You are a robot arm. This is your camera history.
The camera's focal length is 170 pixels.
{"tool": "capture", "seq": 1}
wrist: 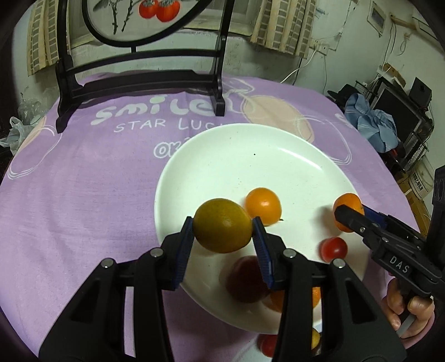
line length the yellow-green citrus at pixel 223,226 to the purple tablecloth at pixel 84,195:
6.9 inches
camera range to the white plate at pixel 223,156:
8.5 inches
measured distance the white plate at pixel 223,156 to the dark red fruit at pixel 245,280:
6.0 inches
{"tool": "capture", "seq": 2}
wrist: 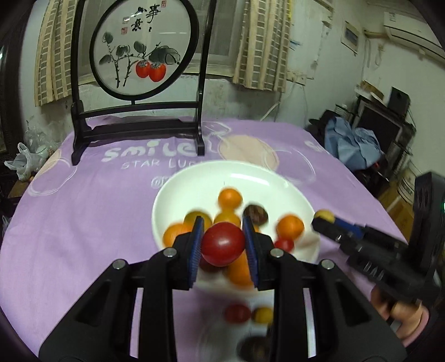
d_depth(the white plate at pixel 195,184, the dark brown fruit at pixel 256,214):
2.1 inches
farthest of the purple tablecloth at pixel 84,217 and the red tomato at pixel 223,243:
the purple tablecloth
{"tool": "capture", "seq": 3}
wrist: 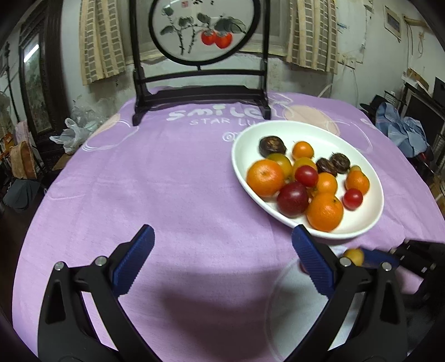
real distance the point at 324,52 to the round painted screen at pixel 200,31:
31.1 inches
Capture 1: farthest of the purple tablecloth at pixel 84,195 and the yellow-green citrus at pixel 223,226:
the purple tablecloth
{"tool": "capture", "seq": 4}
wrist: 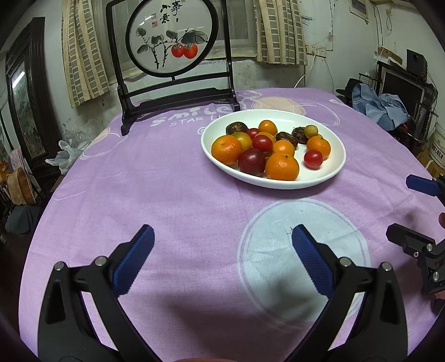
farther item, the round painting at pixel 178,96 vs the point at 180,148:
the round painting at pixel 178,96
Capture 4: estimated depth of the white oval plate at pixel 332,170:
8.2 inches
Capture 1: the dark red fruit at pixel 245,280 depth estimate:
4.0 inches
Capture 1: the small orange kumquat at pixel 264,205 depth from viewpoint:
5.9 inches
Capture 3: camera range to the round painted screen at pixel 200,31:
11.7 inches
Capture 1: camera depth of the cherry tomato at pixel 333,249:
5.3 inches
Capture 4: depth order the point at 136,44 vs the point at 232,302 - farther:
the point at 136,44
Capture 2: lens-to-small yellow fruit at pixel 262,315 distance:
5.4 inches
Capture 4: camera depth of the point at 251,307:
4.7 inches
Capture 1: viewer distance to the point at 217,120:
11.3 inches
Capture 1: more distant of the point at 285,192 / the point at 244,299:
the point at 285,192
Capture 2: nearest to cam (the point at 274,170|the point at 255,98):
the point at 274,170
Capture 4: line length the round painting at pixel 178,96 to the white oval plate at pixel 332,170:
18.2 inches
